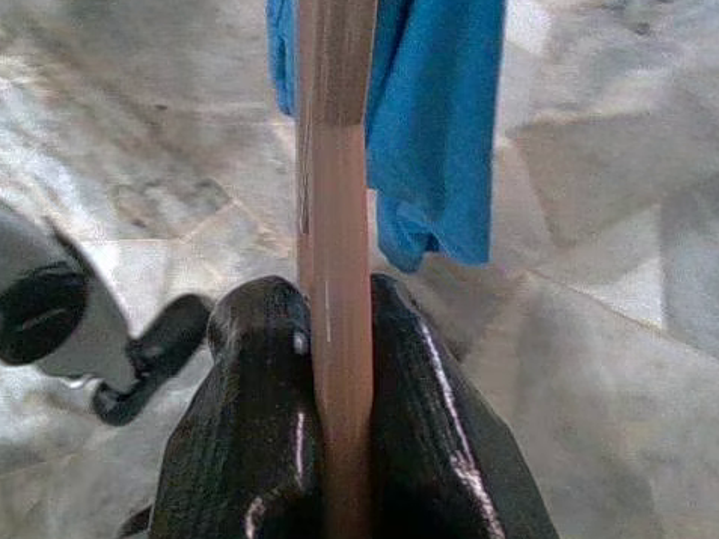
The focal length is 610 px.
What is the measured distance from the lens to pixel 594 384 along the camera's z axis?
2.523 ft

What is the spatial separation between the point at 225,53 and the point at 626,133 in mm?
574

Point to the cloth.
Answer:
[440,83]

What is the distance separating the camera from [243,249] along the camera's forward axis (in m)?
0.797

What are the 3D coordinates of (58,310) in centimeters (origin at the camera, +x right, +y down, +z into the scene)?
(-22.0, 3.0, 42.8)

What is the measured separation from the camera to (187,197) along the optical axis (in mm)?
820

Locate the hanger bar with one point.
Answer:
(335, 234)

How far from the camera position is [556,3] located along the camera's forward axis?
92.1 cm

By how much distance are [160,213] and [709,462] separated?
0.752 m

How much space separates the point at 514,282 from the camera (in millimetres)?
802

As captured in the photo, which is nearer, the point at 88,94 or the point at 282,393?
the point at 282,393

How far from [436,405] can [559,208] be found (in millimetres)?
814

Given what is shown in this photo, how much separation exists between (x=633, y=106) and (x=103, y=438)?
0.832 metres

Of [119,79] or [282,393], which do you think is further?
[119,79]

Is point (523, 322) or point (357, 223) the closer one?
point (357, 223)

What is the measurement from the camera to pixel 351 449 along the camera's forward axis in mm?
63

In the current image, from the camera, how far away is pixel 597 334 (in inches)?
30.91

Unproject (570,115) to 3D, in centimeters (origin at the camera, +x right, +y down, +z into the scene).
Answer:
(28.8, -21.2, 86.9)

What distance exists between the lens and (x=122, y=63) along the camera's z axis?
2.914 ft
